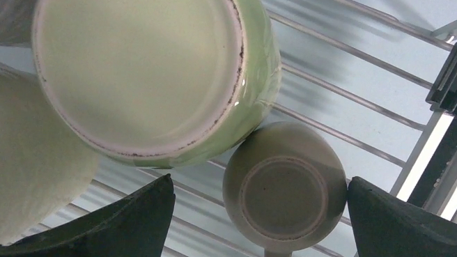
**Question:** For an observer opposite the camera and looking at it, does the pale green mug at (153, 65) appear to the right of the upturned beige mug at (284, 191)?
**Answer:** Yes

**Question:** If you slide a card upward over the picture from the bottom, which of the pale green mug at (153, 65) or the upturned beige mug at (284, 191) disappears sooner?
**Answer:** The upturned beige mug

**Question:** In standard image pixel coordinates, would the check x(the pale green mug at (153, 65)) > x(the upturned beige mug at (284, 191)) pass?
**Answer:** No

